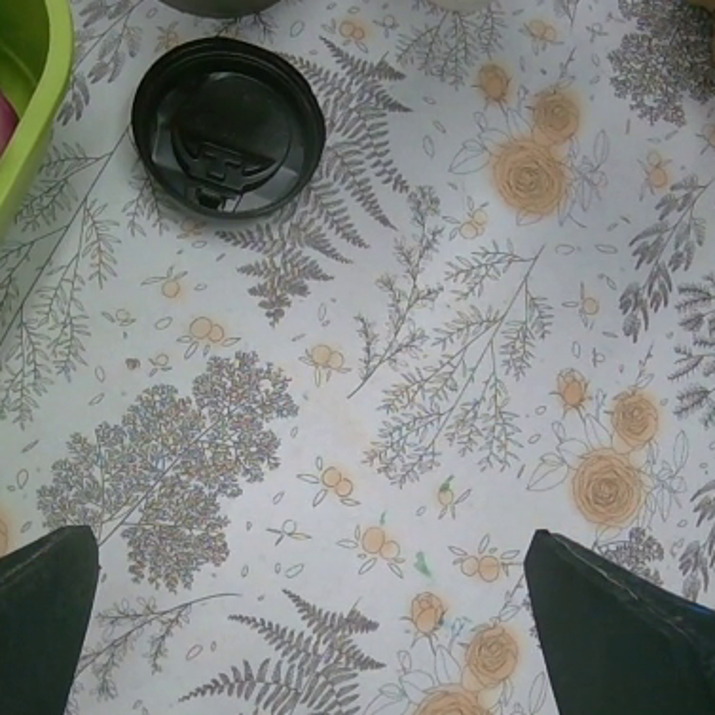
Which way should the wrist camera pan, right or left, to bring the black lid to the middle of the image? left
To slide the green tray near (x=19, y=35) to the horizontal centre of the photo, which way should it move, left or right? right
